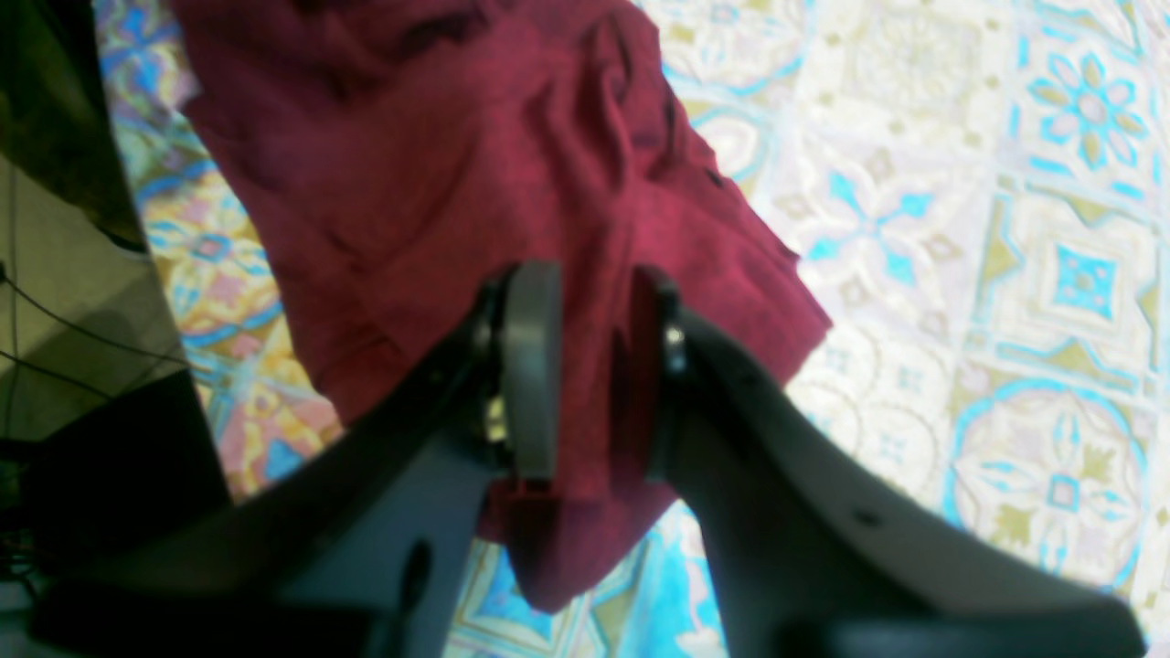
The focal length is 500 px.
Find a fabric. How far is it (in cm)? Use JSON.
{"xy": [343, 195], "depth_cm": 19.6}
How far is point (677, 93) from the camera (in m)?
0.23
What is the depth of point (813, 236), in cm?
21.4
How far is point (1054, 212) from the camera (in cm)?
21.4
